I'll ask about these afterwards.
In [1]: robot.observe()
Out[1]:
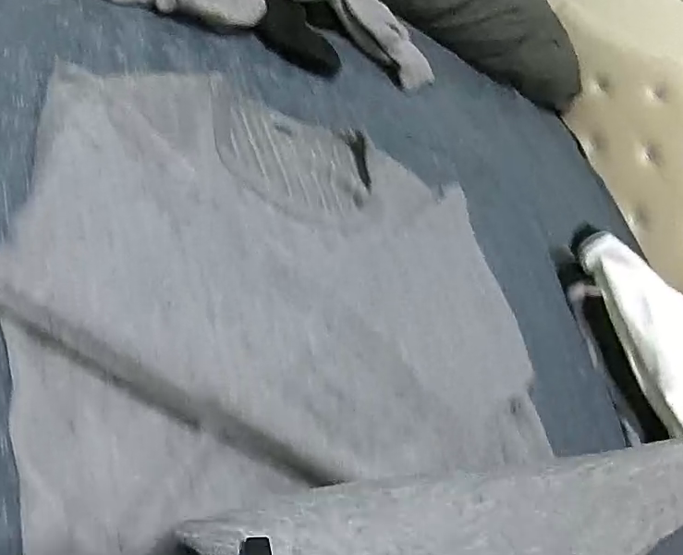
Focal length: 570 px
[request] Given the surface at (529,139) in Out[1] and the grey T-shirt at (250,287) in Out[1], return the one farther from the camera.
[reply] the surface at (529,139) in Out[1]
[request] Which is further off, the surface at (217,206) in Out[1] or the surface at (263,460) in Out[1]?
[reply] the surface at (217,206) in Out[1]
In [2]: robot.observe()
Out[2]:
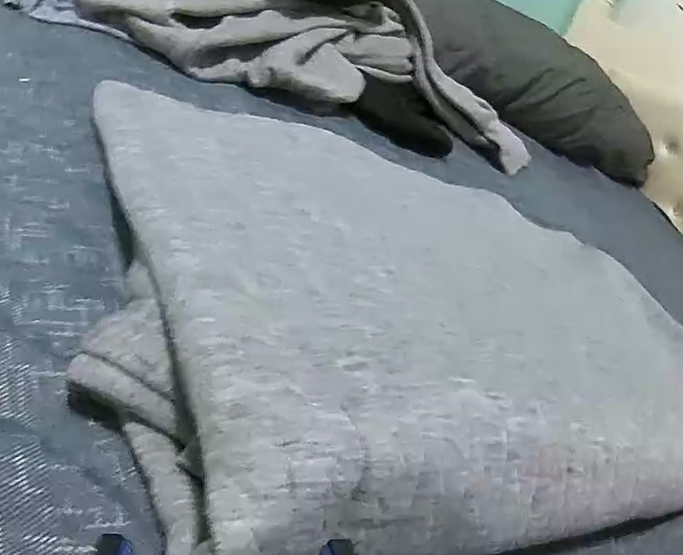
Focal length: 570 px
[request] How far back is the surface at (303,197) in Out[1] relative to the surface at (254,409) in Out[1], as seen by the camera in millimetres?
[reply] roughly 169 mm
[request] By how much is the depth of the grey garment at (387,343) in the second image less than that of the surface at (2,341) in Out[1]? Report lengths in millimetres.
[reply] 47 mm
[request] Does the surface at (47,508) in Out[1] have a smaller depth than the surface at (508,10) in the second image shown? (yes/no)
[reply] yes
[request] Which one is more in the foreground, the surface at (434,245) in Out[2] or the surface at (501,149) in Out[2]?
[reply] the surface at (434,245) in Out[2]
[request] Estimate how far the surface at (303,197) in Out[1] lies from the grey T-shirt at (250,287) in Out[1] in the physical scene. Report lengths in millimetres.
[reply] roughly 124 mm
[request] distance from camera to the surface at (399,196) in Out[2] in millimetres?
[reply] roughly 359 mm
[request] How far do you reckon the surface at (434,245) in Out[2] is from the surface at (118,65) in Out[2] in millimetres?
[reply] roughly 279 mm
